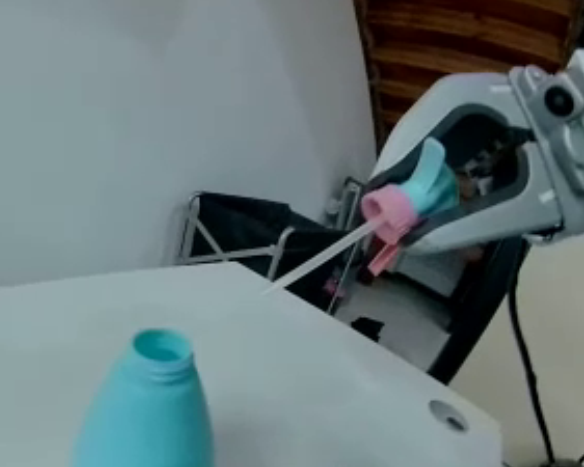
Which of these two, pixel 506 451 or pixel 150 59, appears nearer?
pixel 150 59

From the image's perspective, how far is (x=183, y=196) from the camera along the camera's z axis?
132.3 centimetres

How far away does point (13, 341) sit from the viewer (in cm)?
21.3

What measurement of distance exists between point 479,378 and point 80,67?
208.1cm

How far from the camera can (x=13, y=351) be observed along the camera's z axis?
7.89 inches

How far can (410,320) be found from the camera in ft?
10.18

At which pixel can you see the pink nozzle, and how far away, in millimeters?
[391,210], 174 millimeters

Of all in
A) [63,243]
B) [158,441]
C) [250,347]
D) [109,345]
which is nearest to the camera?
[158,441]

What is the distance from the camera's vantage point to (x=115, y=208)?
3.509 feet

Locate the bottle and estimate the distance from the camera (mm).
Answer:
(156, 441), 89 mm

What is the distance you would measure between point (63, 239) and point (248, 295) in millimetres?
812

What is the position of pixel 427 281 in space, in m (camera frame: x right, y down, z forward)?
(1.726, 0.541, 3.960)

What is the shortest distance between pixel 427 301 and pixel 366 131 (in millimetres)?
2522

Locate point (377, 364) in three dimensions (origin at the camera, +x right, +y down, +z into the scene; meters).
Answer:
(0.132, 0.187, 0.440)

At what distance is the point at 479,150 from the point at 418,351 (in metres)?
2.60

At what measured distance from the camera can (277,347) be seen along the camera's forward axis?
384 millimetres

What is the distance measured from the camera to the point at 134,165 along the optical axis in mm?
1091

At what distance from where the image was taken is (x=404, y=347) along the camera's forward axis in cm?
241.8

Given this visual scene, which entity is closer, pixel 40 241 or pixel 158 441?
pixel 158 441
